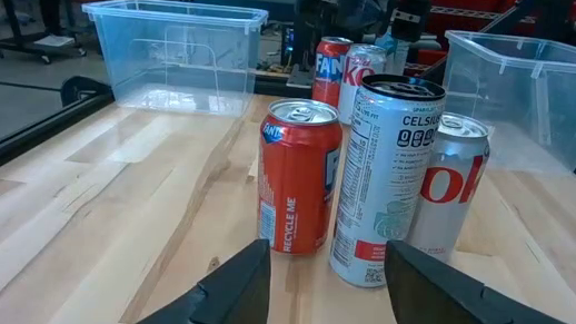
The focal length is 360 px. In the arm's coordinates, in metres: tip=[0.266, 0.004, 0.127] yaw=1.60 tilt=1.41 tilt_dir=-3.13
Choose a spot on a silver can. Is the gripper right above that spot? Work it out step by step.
Silver can: at (460, 155)
Going straight down, the gripper lands: below the picture
Gap right in the picture ≈ 0.111 m
Gap up in the picture ≈ 0.154 m
Picture right, in the arm's axes = (cos(yaw), sin(yaw)) = (cos(1.60), sin(1.60)) = (-0.029, 1.000)
Picture up, in the arm's axes = (-sin(yaw), cos(yaw)) = (-1.000, -0.029)
Move = gap right × picture right + gap up × picture up = 0.111 × (-0.029, 1.000) + 0.154 × (-1.000, -0.029) = (-0.157, 0.107) m
New position = tip + move = (0.266, 0.004) + (-0.157, 0.107) = (0.109, 0.111) m
Length of the move = √((-0.157)² + 0.107²) = 0.190 m
Lined up (within 0.02 m)? 0.190 ≥ 0.02, so no
